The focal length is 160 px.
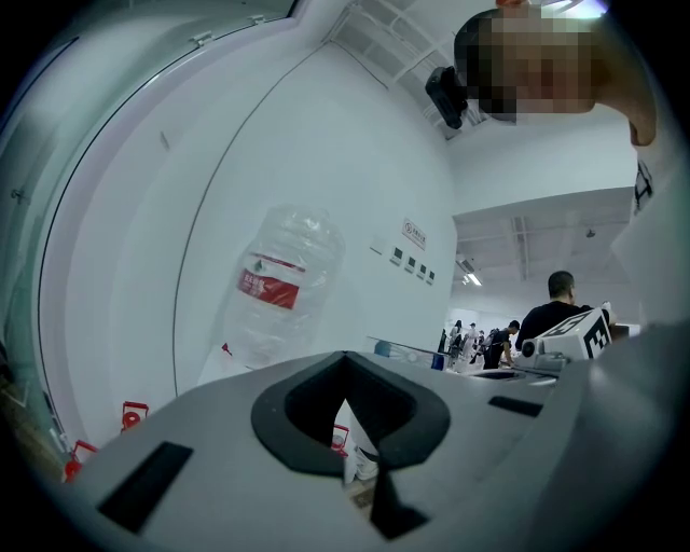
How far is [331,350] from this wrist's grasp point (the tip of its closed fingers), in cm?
60.1

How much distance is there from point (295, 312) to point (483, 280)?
6.174 meters

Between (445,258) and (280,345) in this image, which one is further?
(445,258)

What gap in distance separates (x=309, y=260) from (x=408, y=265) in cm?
70.3

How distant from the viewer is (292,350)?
349 millimetres

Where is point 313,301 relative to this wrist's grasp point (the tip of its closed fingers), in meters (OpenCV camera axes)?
(-0.078, 0.010, 0.263)

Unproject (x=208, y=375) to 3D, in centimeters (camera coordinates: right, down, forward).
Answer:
(-30.5, 23.2, 27.1)

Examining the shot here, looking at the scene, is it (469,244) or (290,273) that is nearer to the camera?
(290,273)

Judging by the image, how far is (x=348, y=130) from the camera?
69.9 cm

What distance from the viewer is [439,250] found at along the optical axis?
1.108m

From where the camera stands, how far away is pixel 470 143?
49.37 inches

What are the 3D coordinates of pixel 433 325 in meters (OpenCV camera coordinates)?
(0.665, 0.374, 1.073)

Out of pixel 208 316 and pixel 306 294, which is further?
pixel 208 316

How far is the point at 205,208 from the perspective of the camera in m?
0.407

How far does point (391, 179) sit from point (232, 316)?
99.7 centimetres

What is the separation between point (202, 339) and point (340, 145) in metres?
0.982

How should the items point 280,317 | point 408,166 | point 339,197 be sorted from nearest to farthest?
1. point 280,317
2. point 339,197
3. point 408,166

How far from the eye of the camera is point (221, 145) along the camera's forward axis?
40.8 centimetres

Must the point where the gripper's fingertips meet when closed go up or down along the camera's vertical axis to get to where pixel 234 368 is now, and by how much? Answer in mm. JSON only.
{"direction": "down", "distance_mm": 181}

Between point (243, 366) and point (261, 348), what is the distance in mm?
96

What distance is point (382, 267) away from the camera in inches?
31.39

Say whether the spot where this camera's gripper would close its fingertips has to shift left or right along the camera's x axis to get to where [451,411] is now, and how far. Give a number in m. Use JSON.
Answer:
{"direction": "right", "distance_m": 0.027}

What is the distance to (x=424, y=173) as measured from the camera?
3.460 feet

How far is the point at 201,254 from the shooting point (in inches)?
16.07

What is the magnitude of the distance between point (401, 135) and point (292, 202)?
1046 millimetres

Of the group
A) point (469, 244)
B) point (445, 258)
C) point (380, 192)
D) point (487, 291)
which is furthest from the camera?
point (487, 291)

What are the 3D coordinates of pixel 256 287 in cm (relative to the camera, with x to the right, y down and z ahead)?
(-18.8, 2.9, 32.8)
